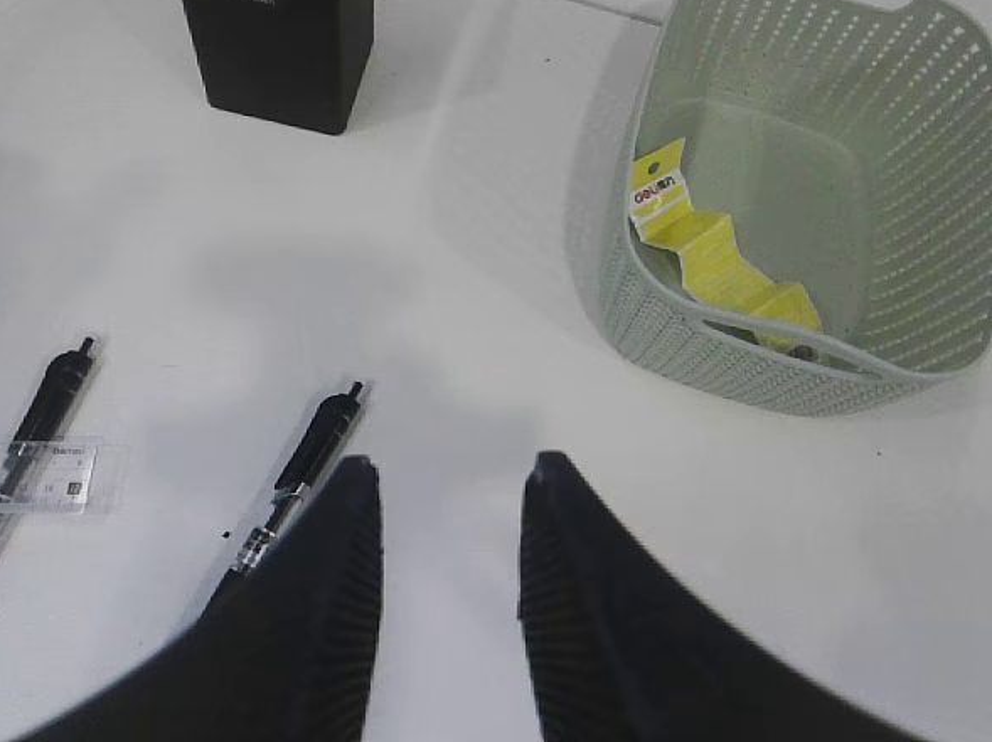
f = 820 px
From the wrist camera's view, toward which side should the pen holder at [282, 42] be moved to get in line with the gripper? right
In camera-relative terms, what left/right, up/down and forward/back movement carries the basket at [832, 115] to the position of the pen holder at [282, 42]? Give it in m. left 0.286, then up 0.017, then back 0.071
